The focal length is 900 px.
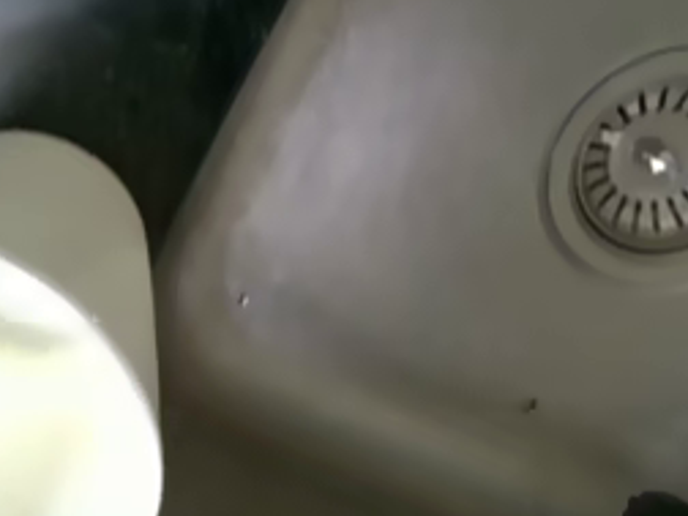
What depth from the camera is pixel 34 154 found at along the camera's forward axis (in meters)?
0.171

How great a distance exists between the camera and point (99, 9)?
7.16 inches

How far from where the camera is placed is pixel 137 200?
201 mm

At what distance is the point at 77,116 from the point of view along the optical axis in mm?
191

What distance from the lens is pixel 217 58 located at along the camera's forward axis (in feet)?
0.625

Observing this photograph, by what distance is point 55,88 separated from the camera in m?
0.188

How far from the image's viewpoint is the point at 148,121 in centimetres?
19.4
